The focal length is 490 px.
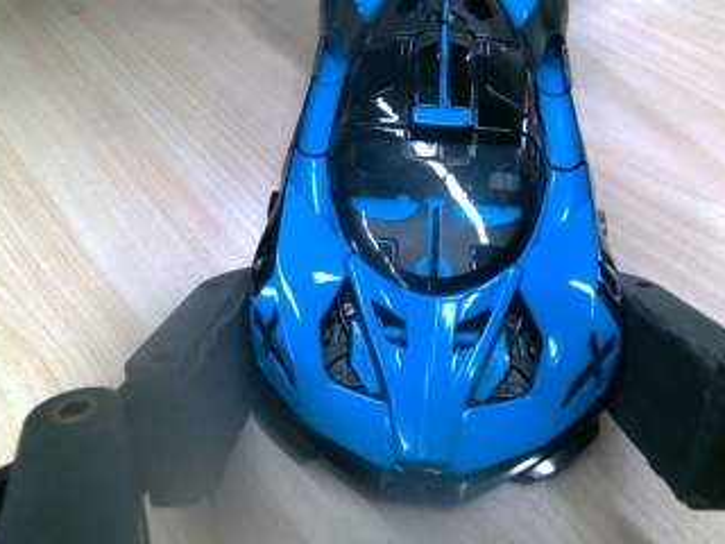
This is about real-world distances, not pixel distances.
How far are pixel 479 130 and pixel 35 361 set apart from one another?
0.349ft

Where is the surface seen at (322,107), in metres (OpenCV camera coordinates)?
(-0.009, -0.036, 0.109)

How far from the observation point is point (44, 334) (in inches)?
4.42

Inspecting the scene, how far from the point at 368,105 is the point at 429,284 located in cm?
4.0

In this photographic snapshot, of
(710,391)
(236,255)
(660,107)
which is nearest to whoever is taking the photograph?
(710,391)

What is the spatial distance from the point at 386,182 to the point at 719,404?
0.213 ft

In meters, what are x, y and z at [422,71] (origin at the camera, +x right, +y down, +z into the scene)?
(0.012, -0.041, 0.101)

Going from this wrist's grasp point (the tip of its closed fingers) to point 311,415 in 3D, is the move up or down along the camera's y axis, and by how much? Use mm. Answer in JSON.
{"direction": "down", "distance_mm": 18}

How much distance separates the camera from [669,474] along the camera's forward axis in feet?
0.220

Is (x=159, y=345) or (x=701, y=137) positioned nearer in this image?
(x=159, y=345)

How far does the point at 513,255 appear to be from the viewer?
0.091 m

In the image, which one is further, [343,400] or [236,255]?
[236,255]

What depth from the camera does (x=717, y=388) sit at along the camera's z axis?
0.193 ft

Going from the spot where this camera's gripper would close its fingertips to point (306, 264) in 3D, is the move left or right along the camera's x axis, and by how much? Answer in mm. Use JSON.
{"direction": "left", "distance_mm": 22}

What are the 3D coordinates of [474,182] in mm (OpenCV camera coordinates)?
(22, -17, 96)

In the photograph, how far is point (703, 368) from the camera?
6.0cm

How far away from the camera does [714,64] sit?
0.493ft

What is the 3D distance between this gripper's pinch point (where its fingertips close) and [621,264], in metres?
0.051

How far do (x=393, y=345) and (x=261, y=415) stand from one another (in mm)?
32

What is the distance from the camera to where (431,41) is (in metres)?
0.096

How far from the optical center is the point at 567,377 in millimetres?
81

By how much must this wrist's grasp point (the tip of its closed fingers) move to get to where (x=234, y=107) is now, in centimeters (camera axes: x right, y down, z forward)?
(-5.0, -5.5, 3.6)

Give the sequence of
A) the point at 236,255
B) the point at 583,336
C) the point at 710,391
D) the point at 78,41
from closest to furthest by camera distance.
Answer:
1. the point at 710,391
2. the point at 583,336
3. the point at 236,255
4. the point at 78,41

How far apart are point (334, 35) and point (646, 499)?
0.380ft

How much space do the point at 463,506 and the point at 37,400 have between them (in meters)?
0.089

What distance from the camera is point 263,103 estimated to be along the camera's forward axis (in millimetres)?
148

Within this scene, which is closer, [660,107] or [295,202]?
[295,202]
